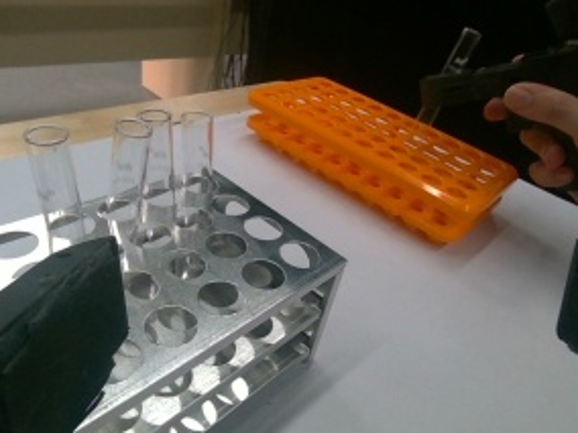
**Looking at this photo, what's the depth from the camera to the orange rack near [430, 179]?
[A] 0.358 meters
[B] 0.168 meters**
A

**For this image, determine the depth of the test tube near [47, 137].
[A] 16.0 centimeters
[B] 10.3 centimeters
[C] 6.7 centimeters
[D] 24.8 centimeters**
A

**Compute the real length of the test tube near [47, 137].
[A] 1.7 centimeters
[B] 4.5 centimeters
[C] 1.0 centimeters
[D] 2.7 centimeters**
B

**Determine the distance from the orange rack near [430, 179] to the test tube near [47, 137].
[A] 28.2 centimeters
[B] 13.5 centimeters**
A

